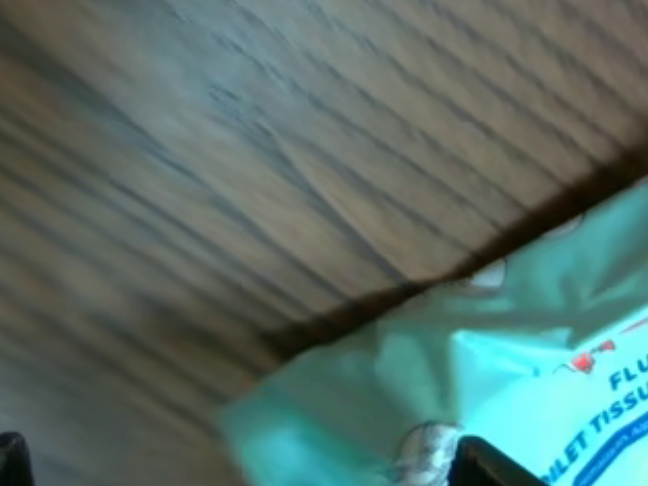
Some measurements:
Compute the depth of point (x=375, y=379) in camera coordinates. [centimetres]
approx. 12.8 cm
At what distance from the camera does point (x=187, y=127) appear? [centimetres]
approx. 11.8 cm
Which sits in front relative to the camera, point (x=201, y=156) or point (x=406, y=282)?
point (x=201, y=156)
